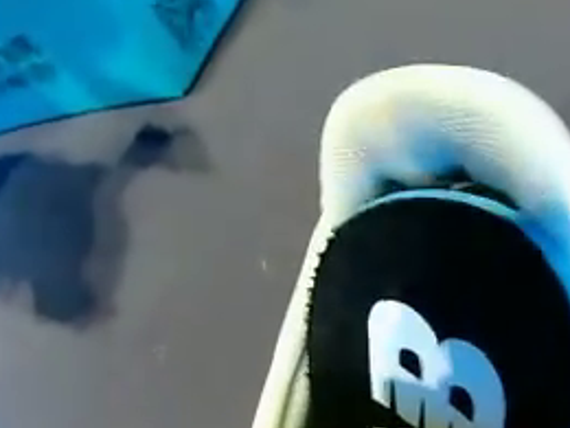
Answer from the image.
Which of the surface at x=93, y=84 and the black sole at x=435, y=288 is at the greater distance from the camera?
The surface at x=93, y=84
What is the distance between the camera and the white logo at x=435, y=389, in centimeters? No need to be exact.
8 centimeters
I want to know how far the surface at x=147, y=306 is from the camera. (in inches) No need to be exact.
9 inches
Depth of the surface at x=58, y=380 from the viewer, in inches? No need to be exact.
9 inches
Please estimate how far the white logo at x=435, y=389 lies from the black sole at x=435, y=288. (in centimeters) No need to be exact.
2 centimeters
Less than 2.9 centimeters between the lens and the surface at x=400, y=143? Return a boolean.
False
